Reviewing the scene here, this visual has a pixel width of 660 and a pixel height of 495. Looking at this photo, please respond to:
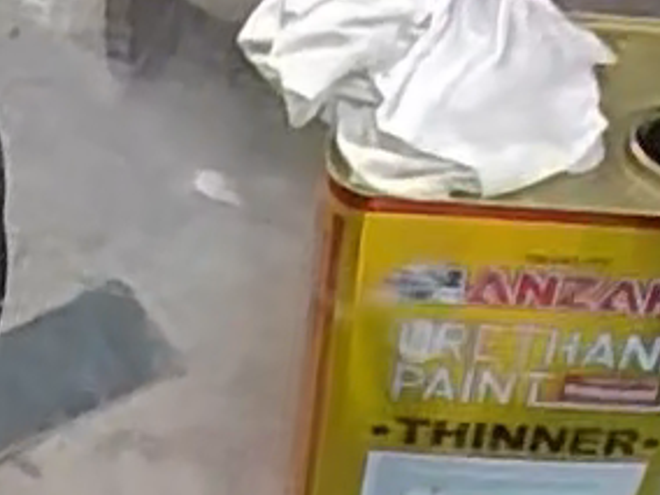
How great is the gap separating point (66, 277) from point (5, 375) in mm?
80

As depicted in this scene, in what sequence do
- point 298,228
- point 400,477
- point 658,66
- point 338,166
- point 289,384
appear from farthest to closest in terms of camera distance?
point 298,228 > point 289,384 > point 400,477 > point 658,66 > point 338,166

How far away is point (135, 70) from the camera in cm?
95.1

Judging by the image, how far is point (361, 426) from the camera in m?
0.62

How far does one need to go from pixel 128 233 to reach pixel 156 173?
2.18 inches

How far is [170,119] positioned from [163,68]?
0.214ft

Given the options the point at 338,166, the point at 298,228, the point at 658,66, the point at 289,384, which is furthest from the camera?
the point at 298,228

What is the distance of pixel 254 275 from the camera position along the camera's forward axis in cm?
84.1

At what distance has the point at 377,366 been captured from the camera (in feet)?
1.96

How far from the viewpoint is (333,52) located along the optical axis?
0.53 meters

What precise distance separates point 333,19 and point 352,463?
210 millimetres

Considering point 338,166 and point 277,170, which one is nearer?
point 338,166

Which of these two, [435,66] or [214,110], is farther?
[214,110]

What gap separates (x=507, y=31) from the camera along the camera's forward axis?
0.54 meters

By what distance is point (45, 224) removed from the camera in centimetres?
84.0

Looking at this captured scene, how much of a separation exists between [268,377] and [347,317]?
0.22 metres

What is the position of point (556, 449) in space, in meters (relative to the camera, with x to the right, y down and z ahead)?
(0.097, 0.087, 0.631)

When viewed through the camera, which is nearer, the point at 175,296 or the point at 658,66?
the point at 658,66

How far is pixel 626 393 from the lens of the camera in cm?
60.3

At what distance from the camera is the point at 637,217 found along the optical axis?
52.9cm

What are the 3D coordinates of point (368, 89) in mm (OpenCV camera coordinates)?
(14, -57, 530)

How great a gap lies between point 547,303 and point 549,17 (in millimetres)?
113

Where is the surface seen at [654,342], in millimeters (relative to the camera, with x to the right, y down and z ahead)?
(128, 38, 579)
